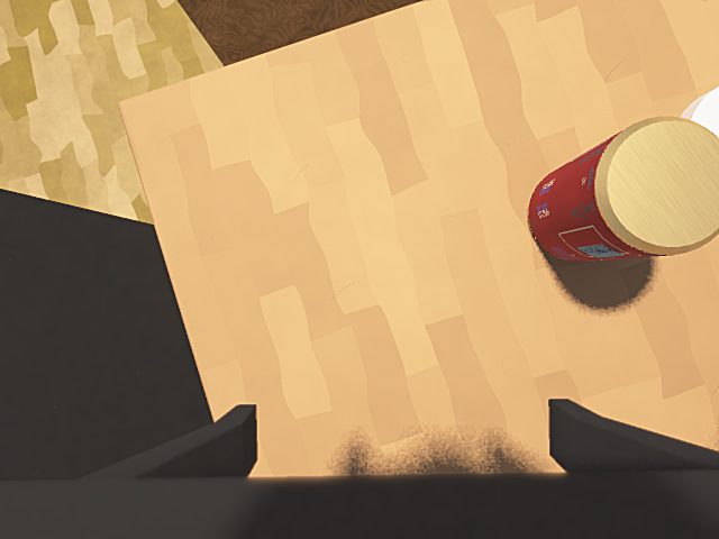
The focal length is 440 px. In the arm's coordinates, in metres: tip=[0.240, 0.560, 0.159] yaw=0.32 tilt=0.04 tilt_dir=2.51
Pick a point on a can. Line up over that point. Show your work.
Can: pixel (633, 194)
Going straight down, the gripper lands at: (385, 336)
Error right in the picture: about 0.128 m
Error up in the picture: about 0.086 m
Picture right, in the arm's axes = (cos(yaw), sin(yaw)) = (cos(0.32), sin(0.32)) = (0.949, 0.315)
Picture up, in the arm's axes = (-sin(yaw), cos(yaw)) = (-0.315, 0.949)
Move = error right * picture right + error up * picture up = 0.128 * (0.949, 0.315) + 0.086 * (-0.315, 0.949) = (0.094, 0.122) m
Goal = tip + move = (0.240, 0.560) + (0.094, 0.122) = (0.334, 0.682) m
Length of the move = sqrt(0.094^2 + 0.122^2) = 0.154 m
Lined up before the move (within 0.02 m)? 0.154 >= 0.02, so no
